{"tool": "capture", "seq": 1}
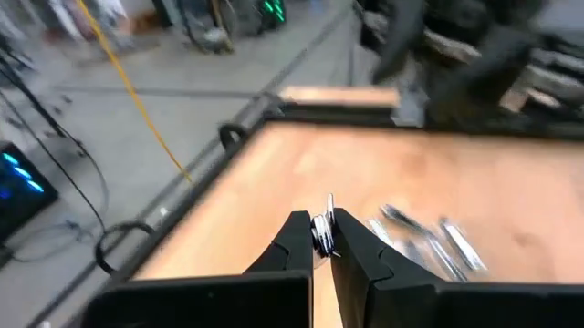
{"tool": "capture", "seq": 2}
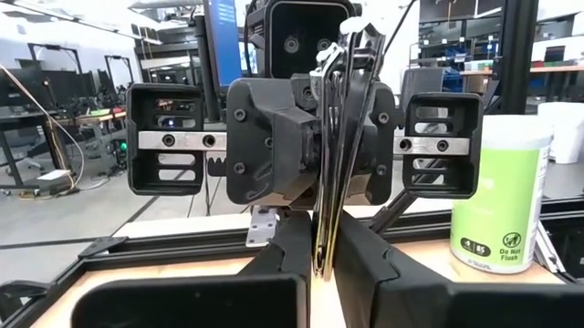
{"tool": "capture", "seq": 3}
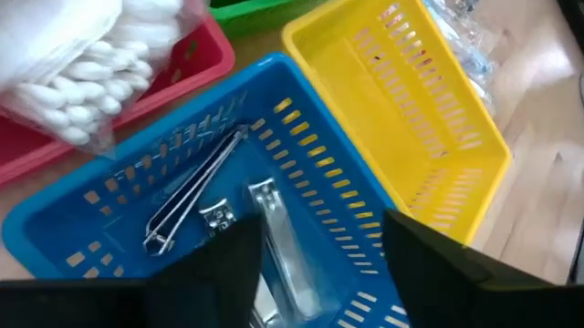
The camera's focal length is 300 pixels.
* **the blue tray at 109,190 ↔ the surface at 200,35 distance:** 6.5 centimetres
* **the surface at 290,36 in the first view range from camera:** 433.5 centimetres
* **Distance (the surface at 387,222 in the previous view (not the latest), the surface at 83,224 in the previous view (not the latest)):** 310.6 centimetres
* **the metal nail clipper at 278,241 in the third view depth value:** 16.3 centimetres
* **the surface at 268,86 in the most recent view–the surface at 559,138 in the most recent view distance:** 44.4 centimetres
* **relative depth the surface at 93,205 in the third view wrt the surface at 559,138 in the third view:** -28.6 centimetres
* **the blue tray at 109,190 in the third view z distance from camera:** 10.2 centimetres
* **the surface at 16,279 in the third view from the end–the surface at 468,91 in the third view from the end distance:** 227.5 centimetres
